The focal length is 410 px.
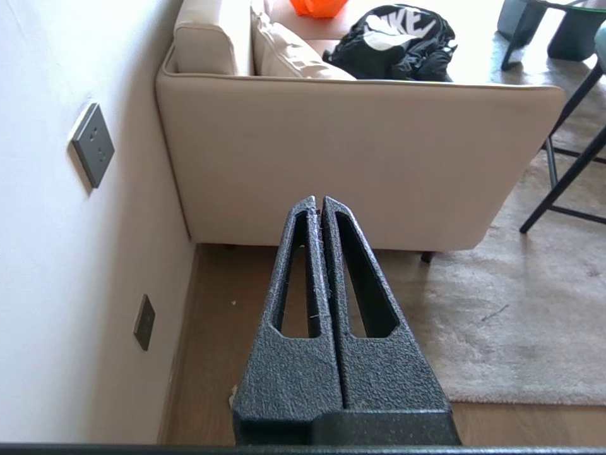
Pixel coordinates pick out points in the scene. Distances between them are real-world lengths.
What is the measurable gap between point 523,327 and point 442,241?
0.359 meters

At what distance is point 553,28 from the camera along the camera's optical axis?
2534mm

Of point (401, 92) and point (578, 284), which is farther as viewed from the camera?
point (578, 284)

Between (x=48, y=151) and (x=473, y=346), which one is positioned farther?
(x=473, y=346)

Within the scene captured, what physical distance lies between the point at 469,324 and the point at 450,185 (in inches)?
18.00

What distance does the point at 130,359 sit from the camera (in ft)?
2.326

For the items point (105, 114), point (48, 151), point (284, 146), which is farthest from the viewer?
point (284, 146)

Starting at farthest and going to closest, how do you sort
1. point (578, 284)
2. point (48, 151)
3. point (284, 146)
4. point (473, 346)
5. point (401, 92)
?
1. point (578, 284)
2. point (473, 346)
3. point (284, 146)
4. point (401, 92)
5. point (48, 151)

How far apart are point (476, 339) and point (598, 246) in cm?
62.4

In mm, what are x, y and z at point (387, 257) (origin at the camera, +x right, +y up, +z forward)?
(271, -99, 1358)

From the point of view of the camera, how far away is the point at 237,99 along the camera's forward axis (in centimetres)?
81.3

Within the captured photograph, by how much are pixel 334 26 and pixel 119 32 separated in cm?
108.6

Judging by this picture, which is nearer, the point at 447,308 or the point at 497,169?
the point at 497,169

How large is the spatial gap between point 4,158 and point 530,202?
163.9 cm

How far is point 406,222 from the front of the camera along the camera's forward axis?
1.113m

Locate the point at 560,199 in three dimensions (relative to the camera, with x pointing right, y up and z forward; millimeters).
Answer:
(963, 105, 1588)

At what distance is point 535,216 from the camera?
1.416 metres

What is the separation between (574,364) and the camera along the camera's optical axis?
1.168 metres

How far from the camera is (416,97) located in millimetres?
823

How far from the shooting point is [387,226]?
112.5cm

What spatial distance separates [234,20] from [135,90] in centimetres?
27.5

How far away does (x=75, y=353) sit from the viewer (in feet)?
1.678

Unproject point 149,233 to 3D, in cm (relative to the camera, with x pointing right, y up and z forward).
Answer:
(-30.4, -1.2, 80.4)
